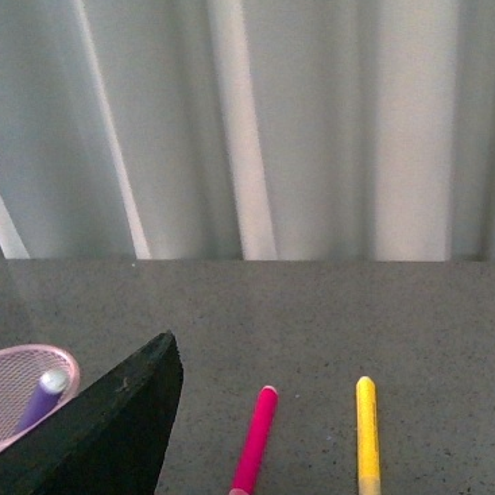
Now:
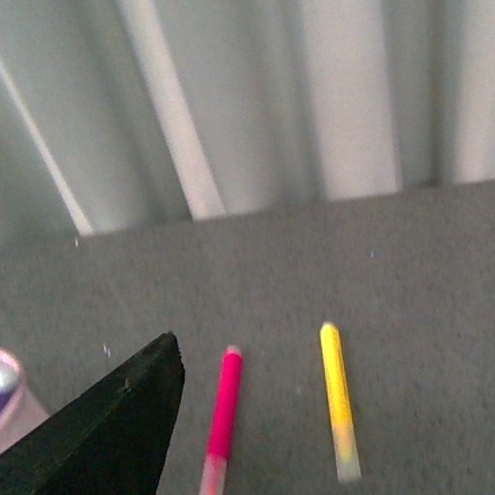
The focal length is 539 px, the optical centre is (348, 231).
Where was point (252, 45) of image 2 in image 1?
[329, 105]
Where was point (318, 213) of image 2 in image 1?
[366, 271]
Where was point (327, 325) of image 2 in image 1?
[364, 378]
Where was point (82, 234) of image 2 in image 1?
[140, 257]
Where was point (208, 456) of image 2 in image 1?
[232, 489]
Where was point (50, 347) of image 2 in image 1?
[95, 359]
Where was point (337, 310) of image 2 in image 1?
[375, 366]
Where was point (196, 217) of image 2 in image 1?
[248, 258]
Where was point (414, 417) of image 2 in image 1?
[442, 483]
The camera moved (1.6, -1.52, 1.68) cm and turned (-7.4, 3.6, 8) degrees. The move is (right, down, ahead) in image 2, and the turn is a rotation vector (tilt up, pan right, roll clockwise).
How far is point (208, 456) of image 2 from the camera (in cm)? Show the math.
In image 1: (232, 489)
Lens distortion: small
Without the rotation = (232, 489) rotated by (7.4, -3.6, -8) degrees = (234, 426)
Disparity in y = 426 - 456 = -30 px
Pixels from centre = 426 - 231 = 195 px
Depth = (focal length * move down - pixels from centre * move ahead) / disparity = (539 * (-1.52) - 195 * 1.68) / (-30) = (-819.28 - 327.6) / (-30) = -1146.88 / (-30) = 38.2 cm
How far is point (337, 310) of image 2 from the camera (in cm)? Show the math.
In image 1: (375, 366)
Lens distortion: small
Without the rotation = (375, 366) rotated by (7.4, -3.6, -8) degrees = (354, 291)
Disparity in y = 291 - 310 = -19 px
Pixels from centre = 291 - 231 = 60 px
Depth = (focal length * move down - pixels from centre * move ahead) / disparity = (539 * (-1.52) - 60 * 1.68) / (-19) = (-819.28 - 100.8) / (-19) = -920.08 / (-19) = 48.4 cm
